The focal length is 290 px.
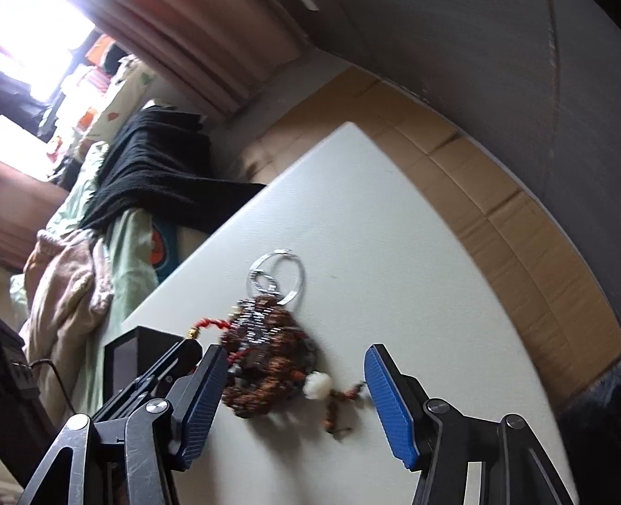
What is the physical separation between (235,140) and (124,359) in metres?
1.259

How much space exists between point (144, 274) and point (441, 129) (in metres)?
0.853

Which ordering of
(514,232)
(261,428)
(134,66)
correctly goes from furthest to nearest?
1. (134,66)
2. (514,232)
3. (261,428)

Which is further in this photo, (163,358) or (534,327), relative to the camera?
(534,327)

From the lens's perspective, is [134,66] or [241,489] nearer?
[241,489]

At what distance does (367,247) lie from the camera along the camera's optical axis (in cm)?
20.1

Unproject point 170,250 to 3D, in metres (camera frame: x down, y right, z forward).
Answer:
(-0.009, -0.354, 0.662)

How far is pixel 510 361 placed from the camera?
0.392 ft

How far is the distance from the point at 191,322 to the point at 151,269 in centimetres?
33.3

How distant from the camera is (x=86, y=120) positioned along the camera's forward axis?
129.3cm

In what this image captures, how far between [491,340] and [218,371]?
14.2cm

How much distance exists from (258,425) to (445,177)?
0.691 m

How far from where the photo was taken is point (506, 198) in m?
0.548

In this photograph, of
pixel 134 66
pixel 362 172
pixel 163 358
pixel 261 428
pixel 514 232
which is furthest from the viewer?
pixel 134 66

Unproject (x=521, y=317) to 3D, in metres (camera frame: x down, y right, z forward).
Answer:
(0.117, 0.426, 0.445)

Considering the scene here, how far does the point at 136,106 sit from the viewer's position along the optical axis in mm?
1210

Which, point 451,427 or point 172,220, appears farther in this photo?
point 172,220

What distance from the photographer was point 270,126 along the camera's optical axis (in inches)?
47.12

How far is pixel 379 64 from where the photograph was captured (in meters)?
0.862

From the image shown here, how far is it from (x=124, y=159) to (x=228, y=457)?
37.47 inches

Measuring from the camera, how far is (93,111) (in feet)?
4.290

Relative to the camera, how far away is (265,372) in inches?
7.05

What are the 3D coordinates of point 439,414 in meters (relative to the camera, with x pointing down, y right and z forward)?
(0.046, 0.039, 0.067)
